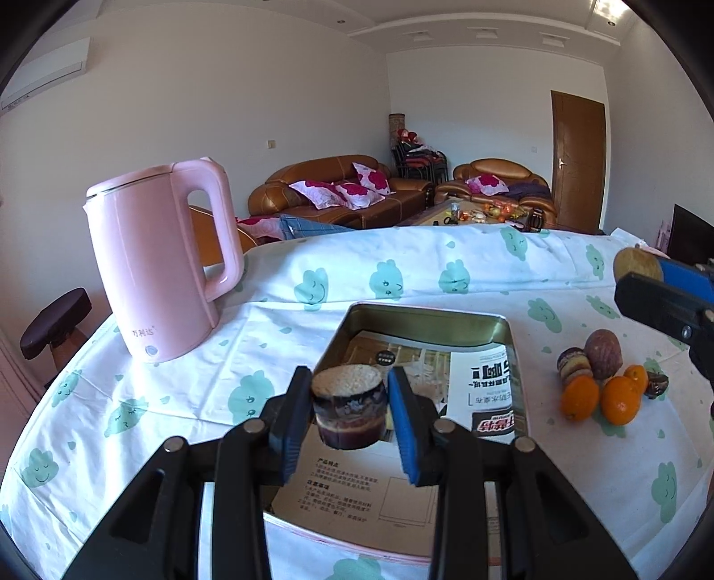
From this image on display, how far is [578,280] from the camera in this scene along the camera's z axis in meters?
0.320

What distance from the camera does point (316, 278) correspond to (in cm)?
35.2

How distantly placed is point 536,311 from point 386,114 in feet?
14.468

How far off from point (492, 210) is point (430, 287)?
5.704ft

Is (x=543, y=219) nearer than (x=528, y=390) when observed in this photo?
No

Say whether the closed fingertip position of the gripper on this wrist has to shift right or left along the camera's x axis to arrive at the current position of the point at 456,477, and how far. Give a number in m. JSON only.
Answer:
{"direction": "right", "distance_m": 0.028}

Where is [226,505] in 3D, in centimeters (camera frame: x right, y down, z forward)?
(-2.9, 4.7, 4.7)

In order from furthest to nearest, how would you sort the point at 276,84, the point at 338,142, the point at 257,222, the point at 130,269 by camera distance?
the point at 338,142
the point at 276,84
the point at 257,222
the point at 130,269

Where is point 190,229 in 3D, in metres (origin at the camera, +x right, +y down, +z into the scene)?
(-0.180, -0.087, 0.264)

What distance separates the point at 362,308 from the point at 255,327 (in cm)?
13.1

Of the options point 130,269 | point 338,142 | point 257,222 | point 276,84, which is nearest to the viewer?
point 130,269

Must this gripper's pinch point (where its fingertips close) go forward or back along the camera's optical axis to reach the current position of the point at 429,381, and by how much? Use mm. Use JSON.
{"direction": "forward", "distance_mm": 92}

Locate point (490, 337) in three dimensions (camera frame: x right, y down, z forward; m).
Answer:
(0.131, 0.030, 0.230)

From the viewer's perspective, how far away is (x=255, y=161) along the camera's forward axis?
2159 millimetres

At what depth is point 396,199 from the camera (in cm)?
262.0

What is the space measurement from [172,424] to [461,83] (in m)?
4.652

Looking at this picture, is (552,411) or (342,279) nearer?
(552,411)

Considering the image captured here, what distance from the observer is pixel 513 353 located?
18.4 centimetres

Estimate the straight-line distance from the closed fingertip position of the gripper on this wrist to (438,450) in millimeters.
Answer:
66

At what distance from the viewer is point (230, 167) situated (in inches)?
78.07

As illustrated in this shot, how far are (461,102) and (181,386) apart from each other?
4518 mm

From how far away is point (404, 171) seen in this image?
3.522 meters

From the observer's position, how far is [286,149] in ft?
7.833

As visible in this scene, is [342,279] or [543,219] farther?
[543,219]

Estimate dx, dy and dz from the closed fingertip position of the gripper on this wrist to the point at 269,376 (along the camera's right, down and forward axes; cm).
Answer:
(-7.4, 3.2, 11.1)

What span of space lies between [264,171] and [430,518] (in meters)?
2.706

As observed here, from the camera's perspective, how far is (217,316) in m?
0.333
